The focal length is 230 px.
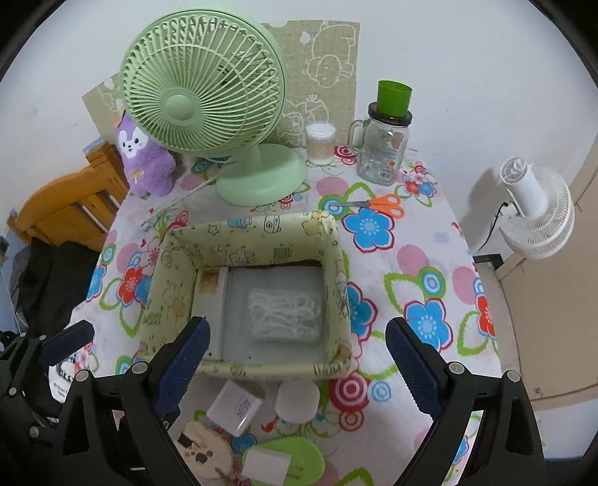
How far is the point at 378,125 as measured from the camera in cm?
29.6

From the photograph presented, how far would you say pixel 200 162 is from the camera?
0.469 m

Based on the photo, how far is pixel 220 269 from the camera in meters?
0.286

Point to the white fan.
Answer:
[535,216]

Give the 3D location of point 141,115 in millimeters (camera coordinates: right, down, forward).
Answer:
(-198, -179, 201)

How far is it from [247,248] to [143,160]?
0.311 meters

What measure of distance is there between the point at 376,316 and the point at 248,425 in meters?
0.206

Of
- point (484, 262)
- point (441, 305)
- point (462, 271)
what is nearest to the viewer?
point (441, 305)

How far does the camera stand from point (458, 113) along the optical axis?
1.188 feet

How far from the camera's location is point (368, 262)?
1.018 ft

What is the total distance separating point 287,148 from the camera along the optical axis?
42.9 centimetres

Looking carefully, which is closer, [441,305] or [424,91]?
[441,305]

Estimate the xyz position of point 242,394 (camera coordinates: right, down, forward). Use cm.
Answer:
(-5.8, 14.9, 21.0)

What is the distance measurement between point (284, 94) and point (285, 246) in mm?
174

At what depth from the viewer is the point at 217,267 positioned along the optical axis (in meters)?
0.288

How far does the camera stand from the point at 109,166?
381mm

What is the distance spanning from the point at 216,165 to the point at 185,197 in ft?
0.347

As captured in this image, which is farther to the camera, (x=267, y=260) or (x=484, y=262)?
(x=484, y=262)
